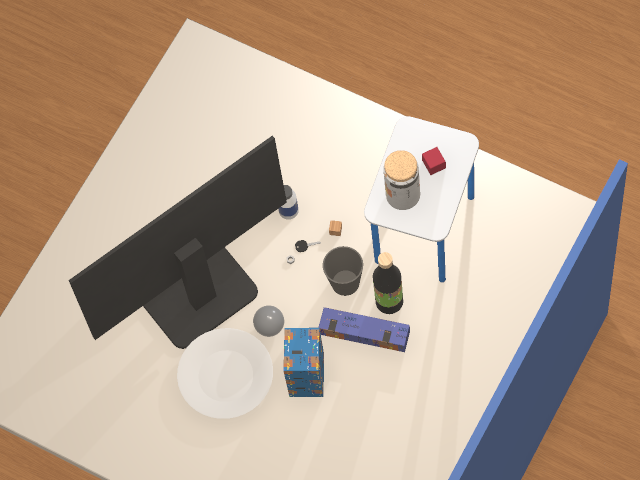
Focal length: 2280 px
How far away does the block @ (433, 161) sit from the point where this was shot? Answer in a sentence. Relative to the camera, the block @ (433, 161) sits at a depth of 4.69m.
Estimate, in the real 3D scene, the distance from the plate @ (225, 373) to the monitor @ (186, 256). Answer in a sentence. The plate @ (225, 373) and the monitor @ (186, 256) sit about 0.32m from each other.
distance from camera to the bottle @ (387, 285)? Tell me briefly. The camera is separated from the bottle @ (387, 285) by 4.75m.
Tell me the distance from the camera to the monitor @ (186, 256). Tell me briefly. The monitor @ (186, 256) is at a depth of 4.66m.
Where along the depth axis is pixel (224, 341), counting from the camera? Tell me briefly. Pixel (224, 341) sits 4.87m from the camera.
